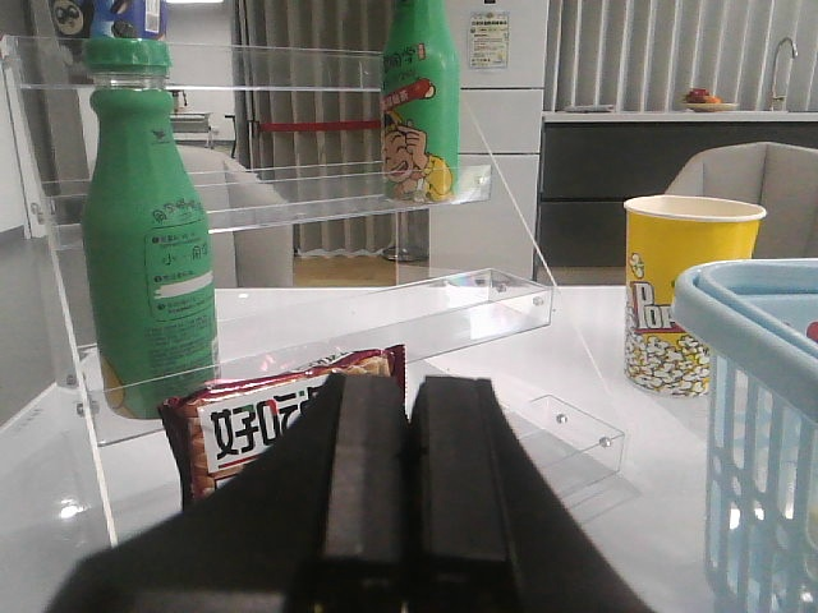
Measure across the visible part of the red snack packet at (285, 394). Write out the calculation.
Physical size ≈ 12.7 cm
Endpoints: (174, 454), (369, 349)
Apparent size = sqrt((369 - 174)^2 + (454 - 349)^2) = 221 px
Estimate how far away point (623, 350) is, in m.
0.72
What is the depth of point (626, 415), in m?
0.57
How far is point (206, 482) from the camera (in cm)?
32.3
